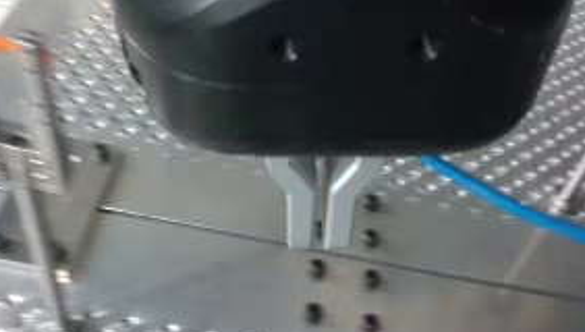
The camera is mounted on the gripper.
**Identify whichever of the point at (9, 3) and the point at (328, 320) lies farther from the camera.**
The point at (9, 3).

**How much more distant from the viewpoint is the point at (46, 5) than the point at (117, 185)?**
126 mm.

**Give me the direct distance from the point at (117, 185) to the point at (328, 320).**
150 mm.

